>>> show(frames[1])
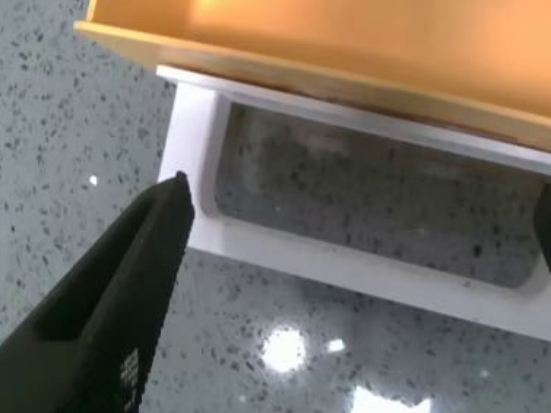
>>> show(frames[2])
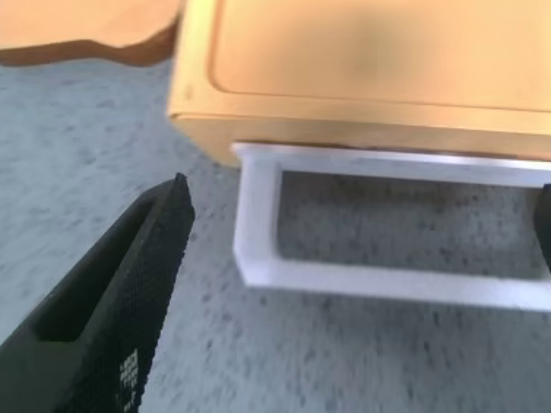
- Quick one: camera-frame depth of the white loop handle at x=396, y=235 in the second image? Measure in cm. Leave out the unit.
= 22.7
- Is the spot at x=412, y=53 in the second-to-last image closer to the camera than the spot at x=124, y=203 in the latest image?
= Yes.
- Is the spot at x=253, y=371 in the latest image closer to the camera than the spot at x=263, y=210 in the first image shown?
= No.
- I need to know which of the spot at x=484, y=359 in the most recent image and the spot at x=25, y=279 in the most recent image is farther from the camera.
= spot at x=25, y=279 in the most recent image
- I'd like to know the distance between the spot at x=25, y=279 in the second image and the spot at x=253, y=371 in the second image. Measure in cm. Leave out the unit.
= 12.7
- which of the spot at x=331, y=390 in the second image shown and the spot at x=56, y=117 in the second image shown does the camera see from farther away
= spot at x=56, y=117 in the second image shown
